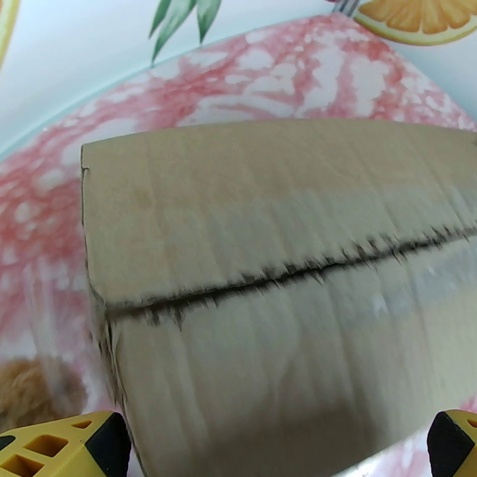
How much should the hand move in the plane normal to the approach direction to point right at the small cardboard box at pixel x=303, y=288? 15 mm right; 26 mm up
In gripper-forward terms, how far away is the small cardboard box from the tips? around 33 mm
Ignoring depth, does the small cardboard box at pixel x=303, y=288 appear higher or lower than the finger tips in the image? higher
